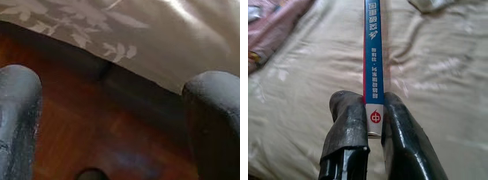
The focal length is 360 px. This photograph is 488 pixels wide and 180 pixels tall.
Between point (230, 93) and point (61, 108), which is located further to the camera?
point (61, 108)

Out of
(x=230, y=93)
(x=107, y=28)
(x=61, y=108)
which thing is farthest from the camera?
(x=61, y=108)

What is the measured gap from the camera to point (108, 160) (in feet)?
2.283

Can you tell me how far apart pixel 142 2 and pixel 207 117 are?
0.736ft

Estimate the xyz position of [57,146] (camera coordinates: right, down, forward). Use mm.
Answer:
(-123, 107, 691)

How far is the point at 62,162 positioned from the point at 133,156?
137 mm

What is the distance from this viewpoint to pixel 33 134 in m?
0.091

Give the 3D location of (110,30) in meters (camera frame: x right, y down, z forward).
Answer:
(-0.010, -0.060, 0.357)

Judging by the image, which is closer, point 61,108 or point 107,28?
point 107,28

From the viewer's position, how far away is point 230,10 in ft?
0.943

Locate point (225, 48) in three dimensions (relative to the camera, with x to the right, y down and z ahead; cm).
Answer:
(8.5, -3.4, 30.2)

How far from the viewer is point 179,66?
13.76 inches

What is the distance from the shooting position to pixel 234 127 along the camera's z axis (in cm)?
7.5

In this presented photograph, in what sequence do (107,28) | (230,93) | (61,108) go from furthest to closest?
(61,108)
(107,28)
(230,93)

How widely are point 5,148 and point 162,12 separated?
0.833 feet

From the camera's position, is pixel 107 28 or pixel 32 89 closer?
pixel 32 89

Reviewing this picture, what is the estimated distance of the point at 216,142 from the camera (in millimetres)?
84

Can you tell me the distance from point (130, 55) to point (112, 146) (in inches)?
13.12

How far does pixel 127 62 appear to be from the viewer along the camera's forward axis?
0.422 metres

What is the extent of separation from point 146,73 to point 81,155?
1.049 feet

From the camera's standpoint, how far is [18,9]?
1.389 ft

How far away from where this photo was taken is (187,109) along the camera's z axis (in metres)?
0.104

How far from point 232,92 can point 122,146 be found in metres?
0.624
